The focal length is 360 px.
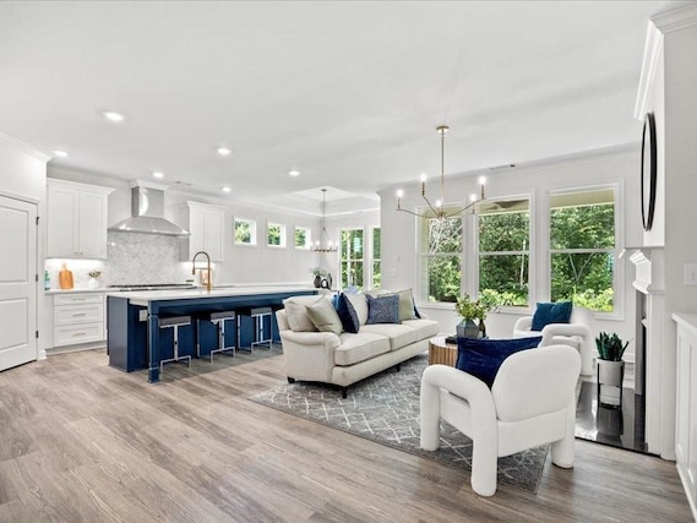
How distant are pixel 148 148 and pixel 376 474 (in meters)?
4.72

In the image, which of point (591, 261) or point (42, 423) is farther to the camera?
point (591, 261)

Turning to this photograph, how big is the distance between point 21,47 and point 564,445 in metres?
4.62

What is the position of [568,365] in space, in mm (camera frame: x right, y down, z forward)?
(1301, 614, 2124)

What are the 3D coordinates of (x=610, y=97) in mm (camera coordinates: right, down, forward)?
(2446, -1530, 3355)

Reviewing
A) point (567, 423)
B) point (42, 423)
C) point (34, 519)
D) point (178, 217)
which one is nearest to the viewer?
point (34, 519)

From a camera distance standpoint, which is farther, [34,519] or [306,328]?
[306,328]

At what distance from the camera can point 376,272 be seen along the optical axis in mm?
9357

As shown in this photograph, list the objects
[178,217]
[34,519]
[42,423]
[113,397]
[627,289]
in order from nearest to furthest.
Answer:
[34,519] → [42,423] → [113,397] → [627,289] → [178,217]

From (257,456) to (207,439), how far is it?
0.50 metres

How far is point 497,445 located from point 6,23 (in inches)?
159

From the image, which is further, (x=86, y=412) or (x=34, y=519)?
(x=86, y=412)

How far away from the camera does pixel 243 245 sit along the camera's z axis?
8.49 metres

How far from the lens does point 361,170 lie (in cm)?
591

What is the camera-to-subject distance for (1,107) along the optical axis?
365 cm

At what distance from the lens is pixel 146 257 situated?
6.78 meters

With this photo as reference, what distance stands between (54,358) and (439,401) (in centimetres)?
547

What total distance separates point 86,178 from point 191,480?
5.82 m

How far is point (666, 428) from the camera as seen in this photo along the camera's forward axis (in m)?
2.36

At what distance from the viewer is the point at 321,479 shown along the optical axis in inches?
85.8

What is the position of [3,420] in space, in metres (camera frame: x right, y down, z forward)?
(-2.83, 1.31, 3.03)

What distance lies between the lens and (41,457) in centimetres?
245

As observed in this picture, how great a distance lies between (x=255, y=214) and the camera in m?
8.85
